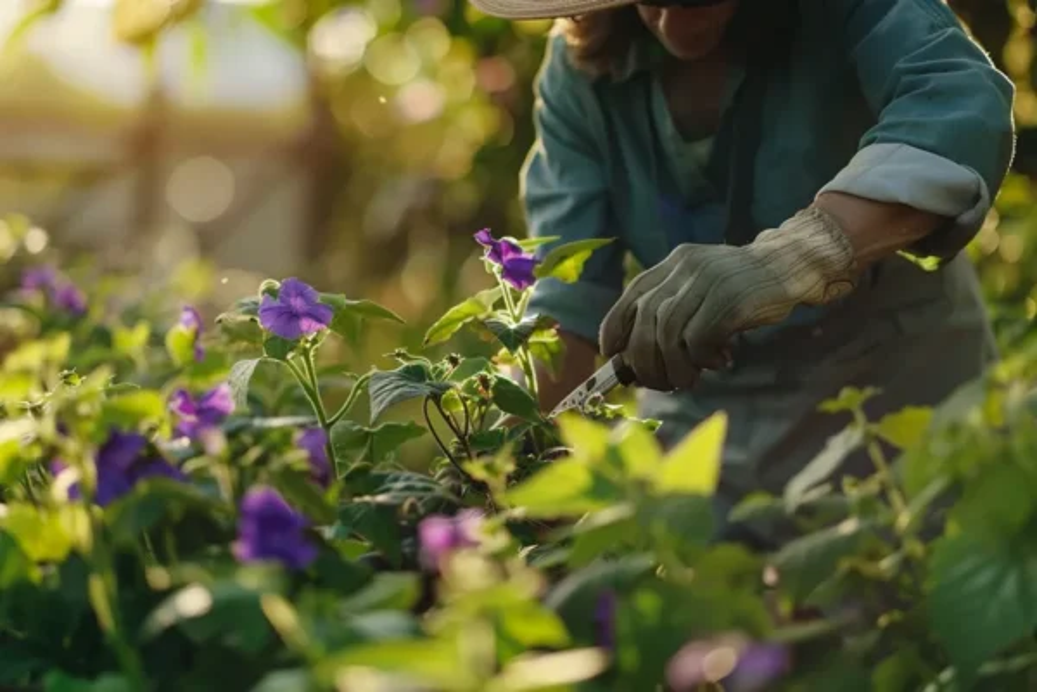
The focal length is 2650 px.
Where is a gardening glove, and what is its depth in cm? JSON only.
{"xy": [725, 296], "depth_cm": 224.0}
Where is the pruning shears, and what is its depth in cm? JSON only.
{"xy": [597, 384], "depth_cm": 237.7}
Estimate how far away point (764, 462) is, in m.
3.164
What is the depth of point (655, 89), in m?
2.982
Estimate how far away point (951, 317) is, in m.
3.042
